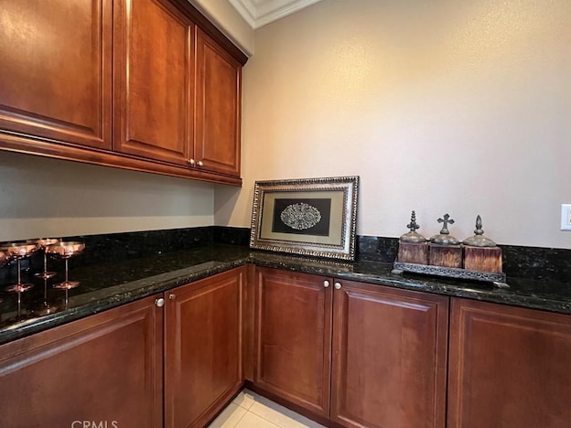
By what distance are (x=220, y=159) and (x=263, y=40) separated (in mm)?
1005

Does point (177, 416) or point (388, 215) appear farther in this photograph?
point (388, 215)

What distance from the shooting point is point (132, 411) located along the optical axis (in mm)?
912

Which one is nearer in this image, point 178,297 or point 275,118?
point 178,297

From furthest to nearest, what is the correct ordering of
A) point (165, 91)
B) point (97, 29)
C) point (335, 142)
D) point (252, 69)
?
point (252, 69), point (335, 142), point (165, 91), point (97, 29)

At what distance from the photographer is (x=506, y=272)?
3.91 ft

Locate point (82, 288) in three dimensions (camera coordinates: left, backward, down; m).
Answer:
(0.77, -0.91, 0.28)

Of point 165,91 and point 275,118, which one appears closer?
point 165,91

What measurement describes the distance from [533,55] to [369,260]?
1.28 meters

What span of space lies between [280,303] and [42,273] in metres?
1.08

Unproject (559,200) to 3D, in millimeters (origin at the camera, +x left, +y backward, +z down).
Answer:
(-1262, -1110, -61)

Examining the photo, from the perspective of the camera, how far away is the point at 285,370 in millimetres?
1392

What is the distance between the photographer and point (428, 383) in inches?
41.0

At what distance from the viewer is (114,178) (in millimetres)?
1389

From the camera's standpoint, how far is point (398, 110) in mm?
1433

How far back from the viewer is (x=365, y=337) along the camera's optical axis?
45.7 inches

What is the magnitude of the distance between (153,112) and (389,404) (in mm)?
1840

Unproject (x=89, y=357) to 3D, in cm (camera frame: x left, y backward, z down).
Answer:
(65, -79, 47)

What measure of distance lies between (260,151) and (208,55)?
0.70 meters

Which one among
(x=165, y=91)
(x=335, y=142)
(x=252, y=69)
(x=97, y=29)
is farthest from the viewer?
(x=252, y=69)

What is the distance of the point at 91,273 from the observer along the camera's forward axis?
111 cm

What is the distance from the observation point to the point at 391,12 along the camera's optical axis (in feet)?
4.75

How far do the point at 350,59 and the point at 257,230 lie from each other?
51.8 inches
